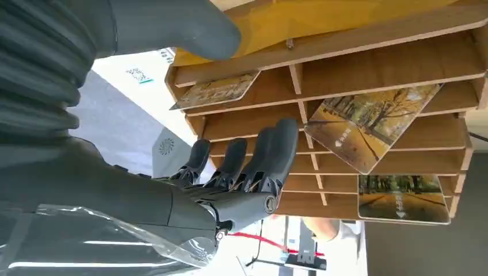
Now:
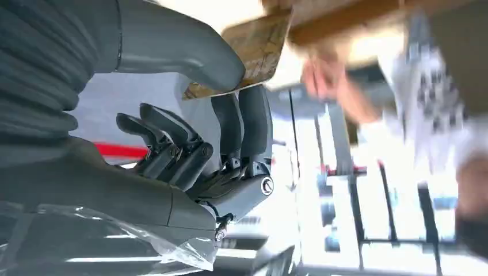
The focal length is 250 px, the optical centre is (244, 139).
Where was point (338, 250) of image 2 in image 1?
out of view
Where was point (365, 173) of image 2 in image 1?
[324, 264]
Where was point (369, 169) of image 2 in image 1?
[329, 262]
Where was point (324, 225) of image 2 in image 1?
out of view
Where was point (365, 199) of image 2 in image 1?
out of view
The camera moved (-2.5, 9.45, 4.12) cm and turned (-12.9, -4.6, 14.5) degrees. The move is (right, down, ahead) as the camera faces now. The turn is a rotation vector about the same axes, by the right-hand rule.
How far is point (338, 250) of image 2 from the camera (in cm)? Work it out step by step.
Same point in image 1: out of view, so can't triangulate
Estimated depth ≈ 331.5 cm
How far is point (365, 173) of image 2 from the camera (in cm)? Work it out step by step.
Same point in image 1: (324, 264)
Lens distortion: small
Corrected for the turn = (324, 264) rotated by (12.9, 4.6, -14.5) degrees = (361, 178)
Parallax in y = 178 − 173 = 5 px, too small to triangulate
Estimated depth ≈ 327.5 cm
